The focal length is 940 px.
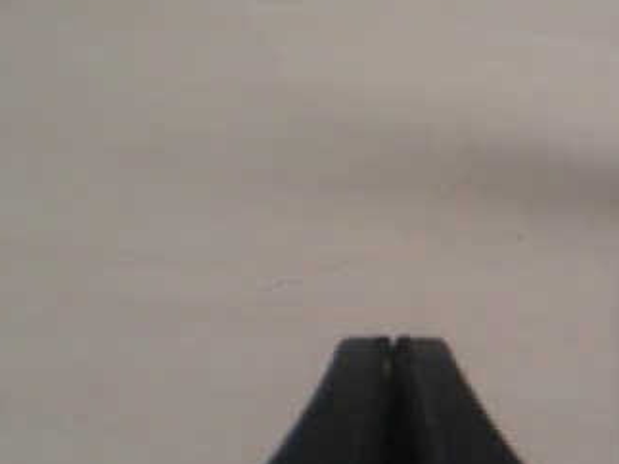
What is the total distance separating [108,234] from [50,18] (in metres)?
0.192

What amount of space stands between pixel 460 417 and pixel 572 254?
0.326 meters

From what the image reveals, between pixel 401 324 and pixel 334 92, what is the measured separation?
0.551 feet

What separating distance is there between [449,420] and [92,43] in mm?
461

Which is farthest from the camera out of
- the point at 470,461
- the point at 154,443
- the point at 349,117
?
the point at 349,117

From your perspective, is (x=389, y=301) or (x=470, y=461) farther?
(x=389, y=301)

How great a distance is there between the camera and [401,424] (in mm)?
97

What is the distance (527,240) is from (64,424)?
203 mm

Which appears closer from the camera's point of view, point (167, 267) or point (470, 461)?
point (470, 461)

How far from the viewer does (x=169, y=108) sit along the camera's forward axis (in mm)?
474

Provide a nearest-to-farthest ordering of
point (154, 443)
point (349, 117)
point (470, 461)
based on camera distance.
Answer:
point (470, 461) → point (154, 443) → point (349, 117)

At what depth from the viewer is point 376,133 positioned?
0.467 metres

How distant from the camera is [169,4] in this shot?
0.557m

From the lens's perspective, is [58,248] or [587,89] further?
[587,89]

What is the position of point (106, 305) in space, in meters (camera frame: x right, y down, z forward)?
(-0.076, 0.027, 0.370)

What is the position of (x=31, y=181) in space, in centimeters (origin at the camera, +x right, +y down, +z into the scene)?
(-12.0, -2.3, 42.4)

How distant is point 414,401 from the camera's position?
0.098 meters

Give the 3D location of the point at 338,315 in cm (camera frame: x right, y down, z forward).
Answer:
(1.1, 3.2, 37.1)

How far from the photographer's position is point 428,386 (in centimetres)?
10.2

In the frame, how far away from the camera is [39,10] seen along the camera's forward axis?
0.541 m

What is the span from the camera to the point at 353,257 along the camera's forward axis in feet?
1.300

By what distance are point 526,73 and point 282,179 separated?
0.173m

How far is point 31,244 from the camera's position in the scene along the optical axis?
1.291ft
